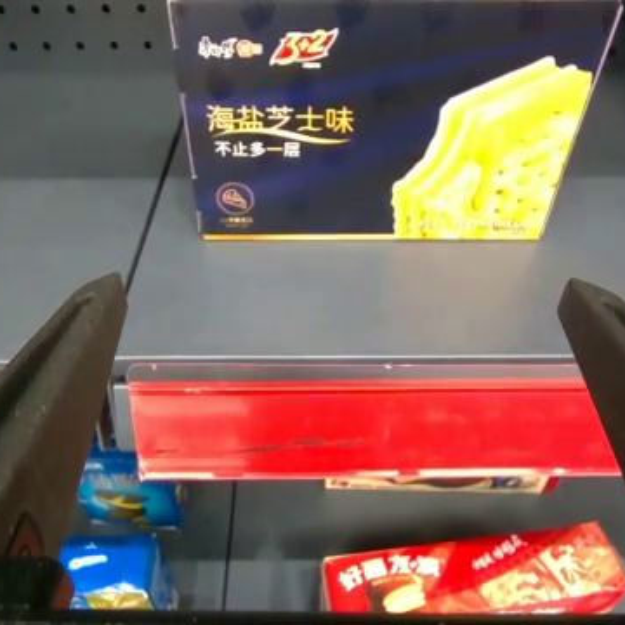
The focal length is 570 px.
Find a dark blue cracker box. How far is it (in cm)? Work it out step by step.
Location: (384, 113)
Edge pixels: (184, 119), (580, 119)
Span in pixels = 580 - 184 = 396 px
Actual span ≈ 16.8 cm
Depth = focal length * actual span / span in pixels = 570 * 16.8 / 396 = 24.2 cm
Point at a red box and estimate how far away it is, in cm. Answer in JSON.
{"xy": [549, 572], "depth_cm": 47.7}
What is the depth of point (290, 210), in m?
0.274
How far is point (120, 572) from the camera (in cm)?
45.8
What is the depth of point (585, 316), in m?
0.116
